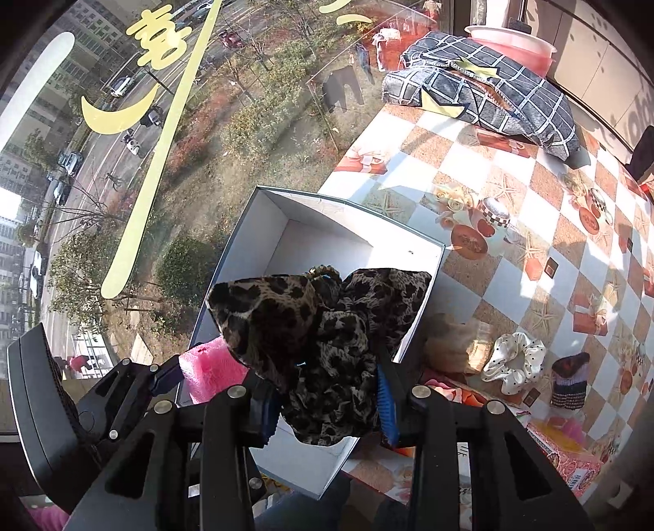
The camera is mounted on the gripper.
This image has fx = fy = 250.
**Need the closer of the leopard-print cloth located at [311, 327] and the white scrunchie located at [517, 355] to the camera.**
The leopard-print cloth

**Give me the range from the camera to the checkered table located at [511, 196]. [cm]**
27.6 centimeters

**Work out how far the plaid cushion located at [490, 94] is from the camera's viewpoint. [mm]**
229 millimeters

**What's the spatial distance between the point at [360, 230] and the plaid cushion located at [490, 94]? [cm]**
28.8 centimeters

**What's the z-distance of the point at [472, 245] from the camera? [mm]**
284 millimeters

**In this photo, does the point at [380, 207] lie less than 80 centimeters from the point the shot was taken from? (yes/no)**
Yes

